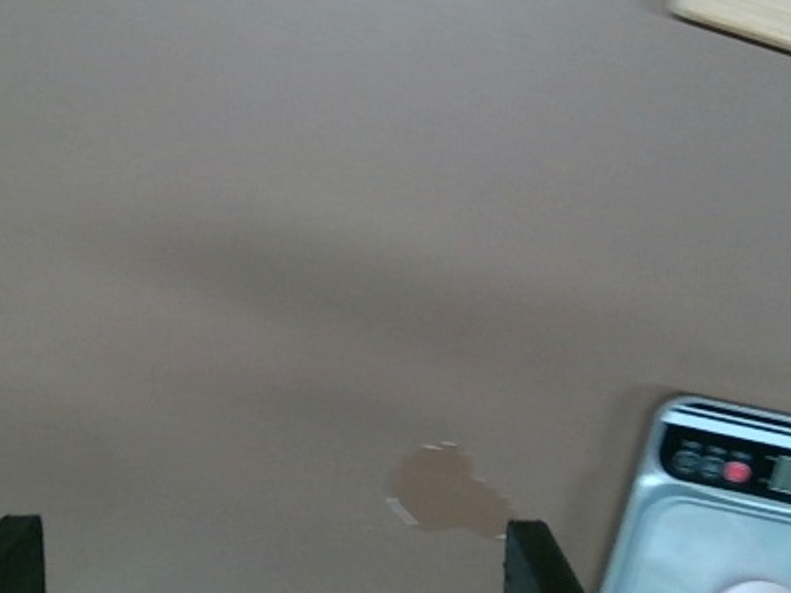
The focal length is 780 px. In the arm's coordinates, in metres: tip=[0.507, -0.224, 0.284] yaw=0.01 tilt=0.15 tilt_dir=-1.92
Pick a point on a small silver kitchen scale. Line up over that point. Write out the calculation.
Small silver kitchen scale: at (749, 495)
Where the gripper would land: (334, 234)
Error right in the picture: about 0.237 m
Error up in the picture: about -0.149 m
Picture right, in the arm's axes = (cos(yaw), sin(yaw)) = (cos(0.01), sin(0.01)) = (1.000, 0.010)
Picture up, in the arm's axes = (-sin(yaw), cos(yaw)) = (-0.010, 1.000)
Move = error right * picture right + error up * picture up = 0.237 * (1.000, 0.010) + (-0.149) * (-0.010, 1.000) = (0.238, -0.147) m
Target = tip + move = (0.507, -0.224) + (0.238, -0.147) = (0.745, -0.371) m
Distance to move = sqrt(0.238^2 + (-0.147)^2) = 0.280 m
Lined up to begin with (within 0.02 m)? 0.280 >= 0.02, so no
